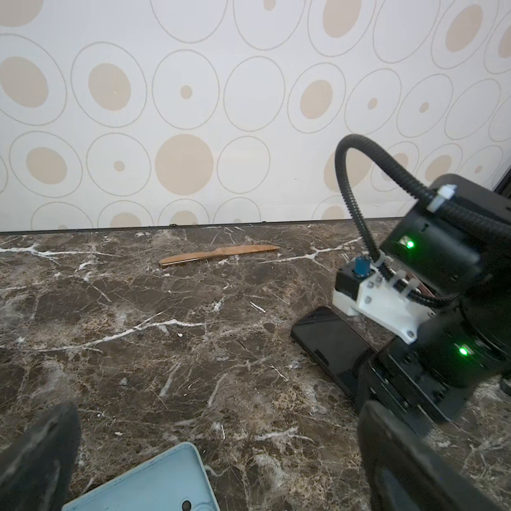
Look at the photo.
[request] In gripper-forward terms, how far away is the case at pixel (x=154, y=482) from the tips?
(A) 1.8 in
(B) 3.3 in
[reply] (B) 3.3 in
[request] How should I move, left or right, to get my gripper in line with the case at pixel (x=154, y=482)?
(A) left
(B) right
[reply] (A) left
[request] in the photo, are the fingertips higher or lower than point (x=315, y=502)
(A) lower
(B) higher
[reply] (B) higher
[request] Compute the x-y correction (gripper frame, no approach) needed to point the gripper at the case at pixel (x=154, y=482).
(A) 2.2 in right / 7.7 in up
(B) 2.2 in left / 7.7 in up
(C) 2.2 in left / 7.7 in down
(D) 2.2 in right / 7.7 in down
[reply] (C) 2.2 in left / 7.7 in down
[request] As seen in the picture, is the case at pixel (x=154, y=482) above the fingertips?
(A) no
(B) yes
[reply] (A) no
